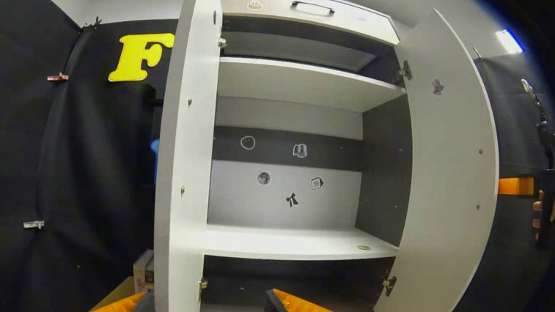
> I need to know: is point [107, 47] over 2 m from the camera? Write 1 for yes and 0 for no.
0
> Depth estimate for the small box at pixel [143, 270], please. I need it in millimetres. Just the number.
448
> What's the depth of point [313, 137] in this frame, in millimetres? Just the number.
770
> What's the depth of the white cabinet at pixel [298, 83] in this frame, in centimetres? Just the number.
60.7
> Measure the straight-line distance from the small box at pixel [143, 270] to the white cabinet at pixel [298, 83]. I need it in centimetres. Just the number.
68.9
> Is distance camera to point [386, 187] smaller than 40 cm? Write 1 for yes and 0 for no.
0
